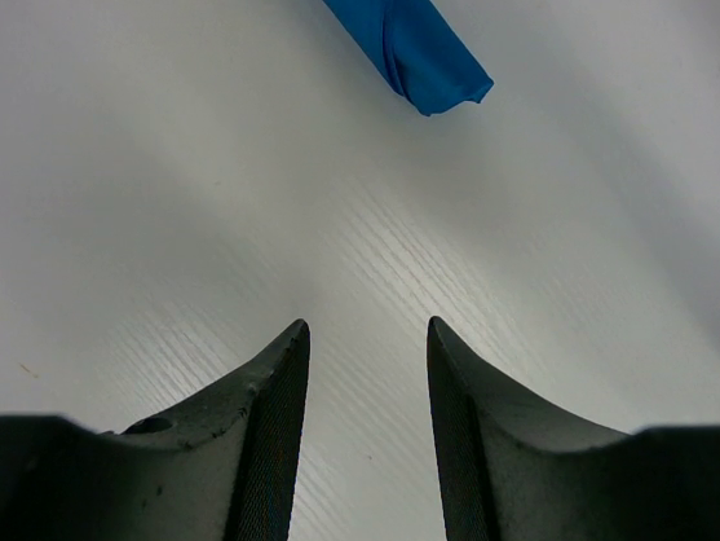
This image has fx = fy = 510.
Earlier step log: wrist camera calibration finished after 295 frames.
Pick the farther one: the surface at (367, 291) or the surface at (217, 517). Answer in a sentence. The surface at (367, 291) is further.
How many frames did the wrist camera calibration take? 295 frames
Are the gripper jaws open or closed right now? The jaws are open, with a clear gap between them.
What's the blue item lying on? a pale, whitish flat surface
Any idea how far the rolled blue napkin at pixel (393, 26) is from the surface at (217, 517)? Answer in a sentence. My estimate is 20.1 cm.
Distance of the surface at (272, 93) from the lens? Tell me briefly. 23.9 cm or so.
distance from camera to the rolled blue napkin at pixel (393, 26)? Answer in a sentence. I'd say 21.0 cm.
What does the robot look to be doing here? It may be moving its open gripper near a piece of blue cloth, perhaps to pick it up or just after letting go.
